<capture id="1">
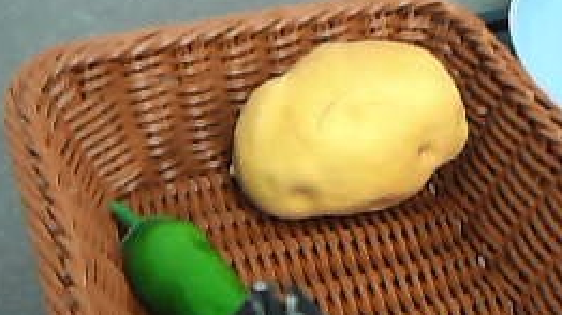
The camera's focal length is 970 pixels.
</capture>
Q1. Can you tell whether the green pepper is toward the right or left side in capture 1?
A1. left

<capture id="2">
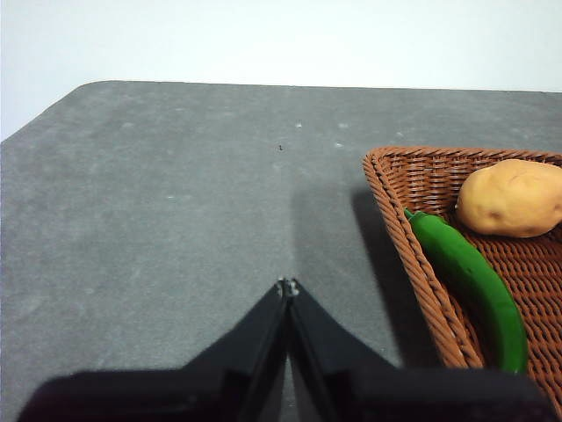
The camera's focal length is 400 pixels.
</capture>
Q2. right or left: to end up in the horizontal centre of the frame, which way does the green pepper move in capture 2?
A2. left

